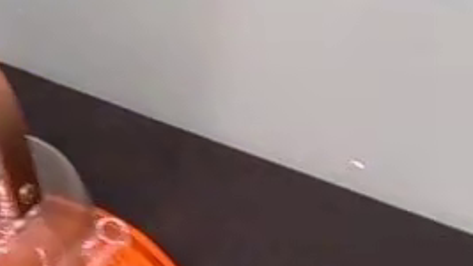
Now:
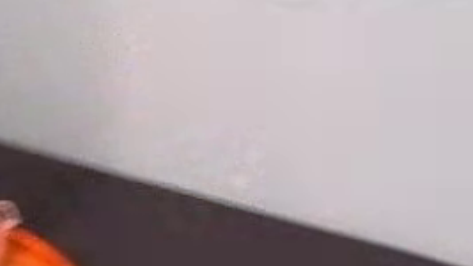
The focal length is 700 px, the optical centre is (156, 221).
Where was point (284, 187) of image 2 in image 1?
[411, 178]
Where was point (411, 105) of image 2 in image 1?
out of view
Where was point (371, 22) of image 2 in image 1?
out of view
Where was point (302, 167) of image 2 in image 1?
[435, 160]
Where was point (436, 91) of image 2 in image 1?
out of view
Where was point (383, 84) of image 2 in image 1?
out of view
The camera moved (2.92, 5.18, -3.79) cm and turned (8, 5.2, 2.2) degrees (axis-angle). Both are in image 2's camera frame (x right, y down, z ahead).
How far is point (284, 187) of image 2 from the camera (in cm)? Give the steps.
Same point in image 1: (411, 178)
Lens distortion: small
Corrected for the turn = (411, 178) rotated by (-8, -5.2, -2.2) degrees = (341, 267)
Shift in y = 267 - 187 = 80 px
Pixels from centre = 267 - 221 = 46 px
Depth = (focal length * move down - pixels from centre * move ahead) / shift = (700 * 5.18 - 46 * (-3.79)) / 80 = (3626 - (-174.34)) / 80 = 3800.34 / 80 = 47.5 cm
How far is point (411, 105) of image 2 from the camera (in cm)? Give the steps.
Same point in image 1: out of view, so can't triangulate
Depth by eye ~ 39.3 cm
